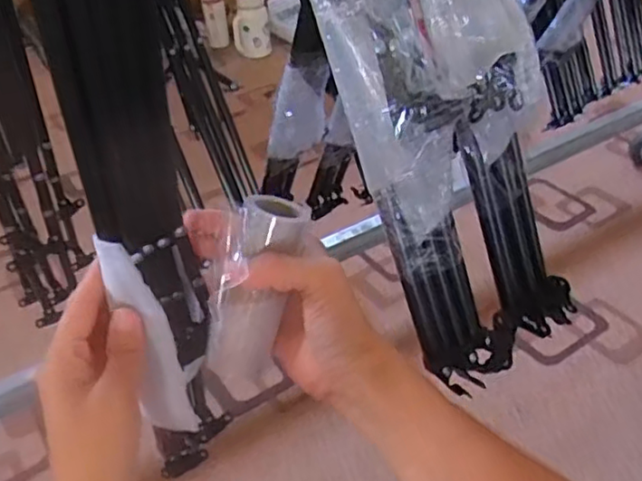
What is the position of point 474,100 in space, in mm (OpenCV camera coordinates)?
(82, -75, 343)

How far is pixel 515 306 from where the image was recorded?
0.403 m

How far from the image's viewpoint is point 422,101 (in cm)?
31.7

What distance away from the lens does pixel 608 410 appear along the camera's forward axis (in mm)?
1070

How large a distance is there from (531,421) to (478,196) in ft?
2.663

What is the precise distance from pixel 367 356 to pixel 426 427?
0.047 meters

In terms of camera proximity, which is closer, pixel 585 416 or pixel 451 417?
pixel 451 417

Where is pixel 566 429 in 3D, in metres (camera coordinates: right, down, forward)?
(0.403, 0.312, 1.055)

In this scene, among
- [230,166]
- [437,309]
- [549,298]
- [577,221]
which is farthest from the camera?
[577,221]

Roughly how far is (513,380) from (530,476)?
2.814 ft

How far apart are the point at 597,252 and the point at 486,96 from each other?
1.096m

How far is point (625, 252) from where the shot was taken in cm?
134.4

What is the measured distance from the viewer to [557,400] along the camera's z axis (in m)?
1.091

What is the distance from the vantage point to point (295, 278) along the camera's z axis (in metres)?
0.327

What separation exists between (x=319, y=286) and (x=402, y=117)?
0.308ft

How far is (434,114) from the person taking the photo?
32.3 centimetres

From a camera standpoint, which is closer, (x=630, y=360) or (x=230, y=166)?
(x=230, y=166)

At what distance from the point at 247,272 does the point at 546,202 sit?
4.391 ft

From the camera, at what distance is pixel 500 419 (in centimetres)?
108.6

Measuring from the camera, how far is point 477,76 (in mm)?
339

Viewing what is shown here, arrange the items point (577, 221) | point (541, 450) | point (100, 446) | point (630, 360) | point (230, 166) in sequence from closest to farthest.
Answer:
1. point (100, 446)
2. point (230, 166)
3. point (541, 450)
4. point (630, 360)
5. point (577, 221)

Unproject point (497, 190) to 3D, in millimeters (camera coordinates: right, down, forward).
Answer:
(107, -31, 391)

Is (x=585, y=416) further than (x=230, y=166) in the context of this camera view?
Yes
